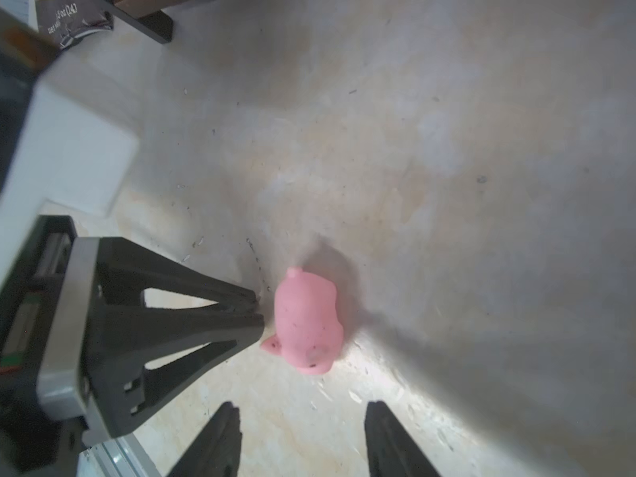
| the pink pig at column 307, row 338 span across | 3 cm. |
